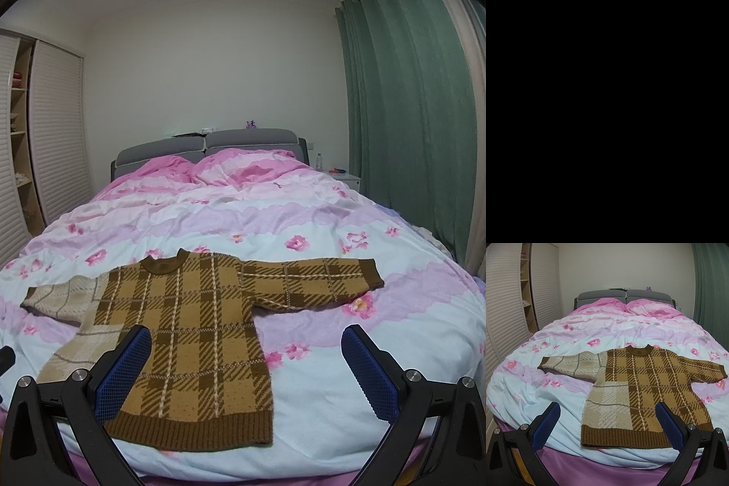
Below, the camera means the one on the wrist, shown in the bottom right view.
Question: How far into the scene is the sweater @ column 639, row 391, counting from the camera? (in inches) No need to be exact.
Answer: About 14 inches.

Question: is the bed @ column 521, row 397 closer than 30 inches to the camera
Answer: Yes.

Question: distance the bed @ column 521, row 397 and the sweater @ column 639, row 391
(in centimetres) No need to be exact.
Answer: About 43 centimetres.

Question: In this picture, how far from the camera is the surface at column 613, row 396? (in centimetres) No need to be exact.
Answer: About 34 centimetres.

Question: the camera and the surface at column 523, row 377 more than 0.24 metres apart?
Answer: Yes.

